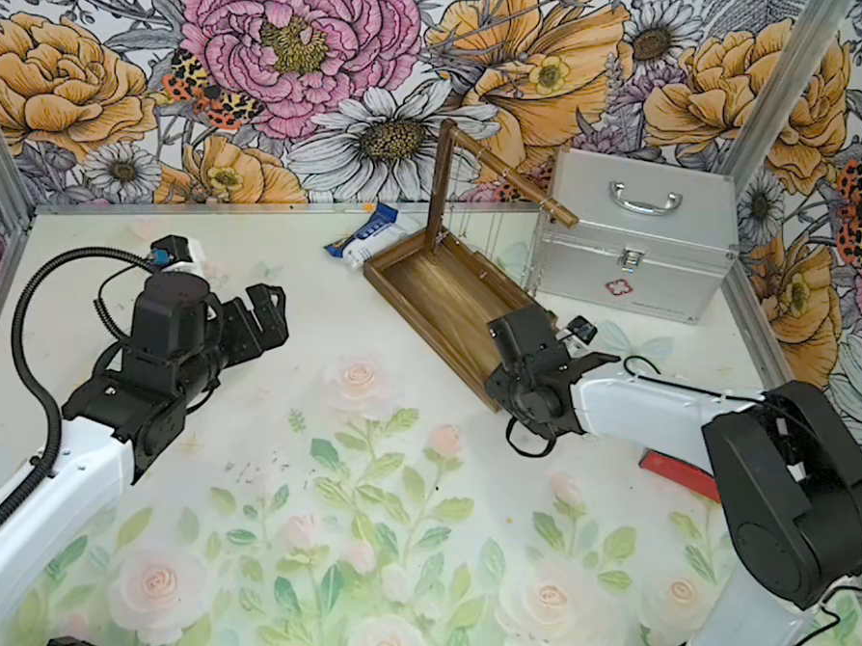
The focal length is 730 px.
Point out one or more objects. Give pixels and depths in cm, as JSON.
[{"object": "white blue toothpaste tube", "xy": [371, 235], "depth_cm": 115.8}]
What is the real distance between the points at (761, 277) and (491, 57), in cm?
56.9
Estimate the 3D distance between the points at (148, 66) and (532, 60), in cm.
56.0
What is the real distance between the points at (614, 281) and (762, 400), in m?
0.544
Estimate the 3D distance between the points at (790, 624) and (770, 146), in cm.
82.0
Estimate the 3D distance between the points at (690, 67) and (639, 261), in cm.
30.6
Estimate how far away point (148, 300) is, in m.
0.611
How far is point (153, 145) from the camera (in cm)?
118.2
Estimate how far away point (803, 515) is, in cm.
49.3
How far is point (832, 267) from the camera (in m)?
1.002
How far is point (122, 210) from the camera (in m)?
1.287
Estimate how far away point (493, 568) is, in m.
0.865
